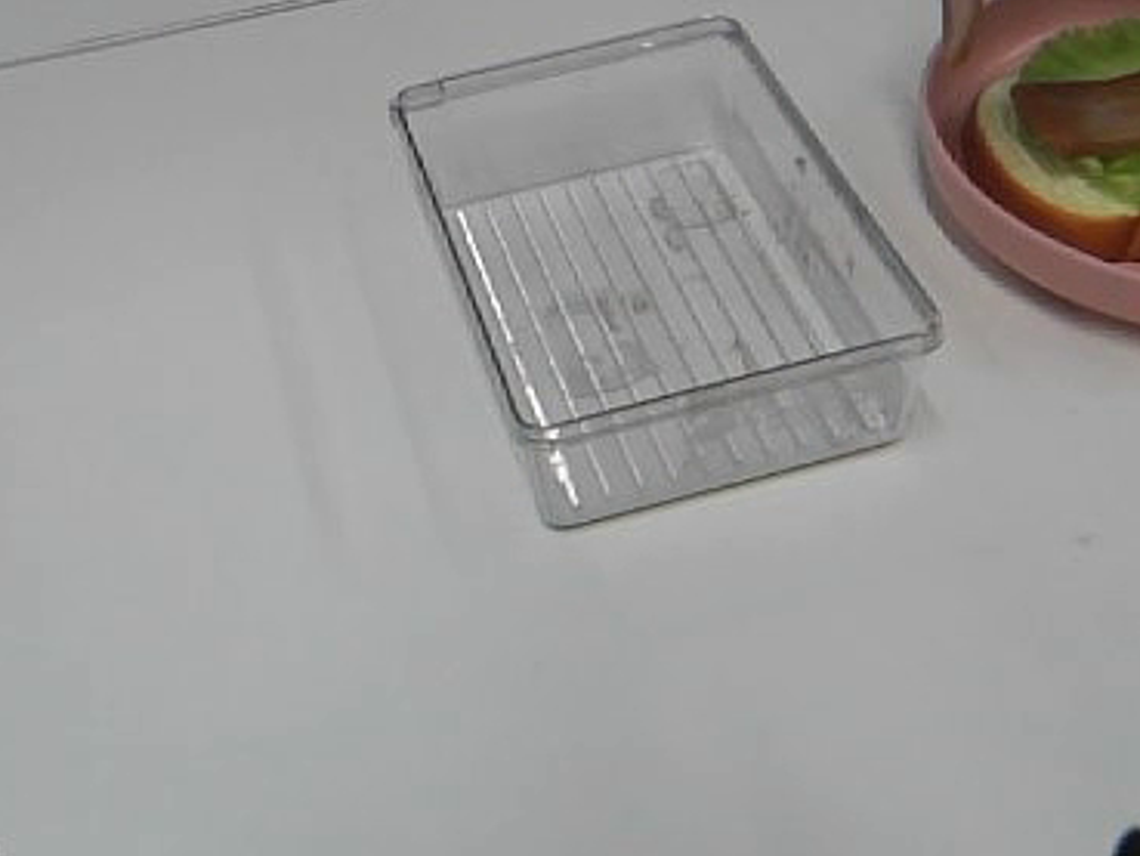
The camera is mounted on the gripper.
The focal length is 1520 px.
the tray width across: 139 mm
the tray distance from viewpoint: 559 mm
